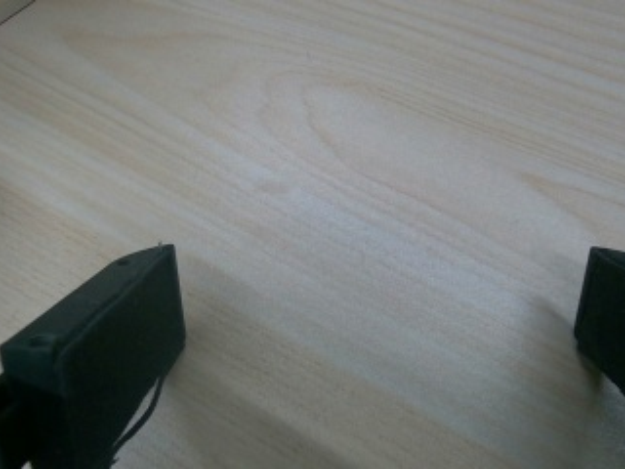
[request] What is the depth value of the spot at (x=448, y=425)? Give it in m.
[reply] 0.086
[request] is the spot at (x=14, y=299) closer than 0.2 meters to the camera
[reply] yes
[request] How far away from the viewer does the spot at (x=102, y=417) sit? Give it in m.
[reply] 0.063
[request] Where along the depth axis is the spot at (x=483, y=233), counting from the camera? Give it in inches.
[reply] 4.2
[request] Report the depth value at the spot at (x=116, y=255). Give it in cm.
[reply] 11.0
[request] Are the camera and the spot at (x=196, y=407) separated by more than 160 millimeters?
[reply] no
